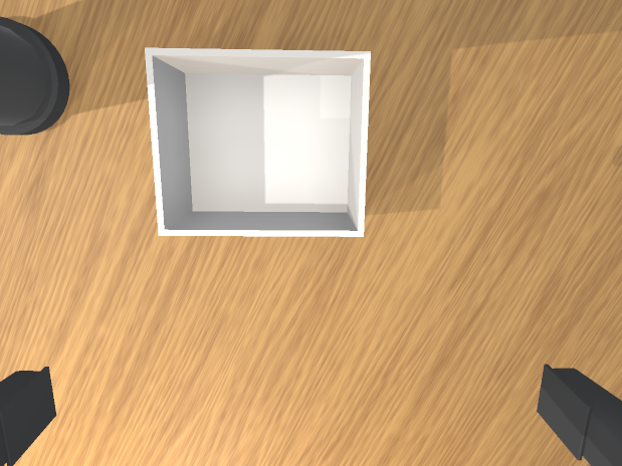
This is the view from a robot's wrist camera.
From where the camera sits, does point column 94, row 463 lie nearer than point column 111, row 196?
nope

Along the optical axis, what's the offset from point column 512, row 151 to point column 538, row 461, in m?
0.073 m

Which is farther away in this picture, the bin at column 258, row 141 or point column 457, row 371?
point column 457, row 371

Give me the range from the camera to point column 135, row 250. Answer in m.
0.386 m

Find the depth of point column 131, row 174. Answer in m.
0.371 m

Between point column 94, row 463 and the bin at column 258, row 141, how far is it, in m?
0.373 m

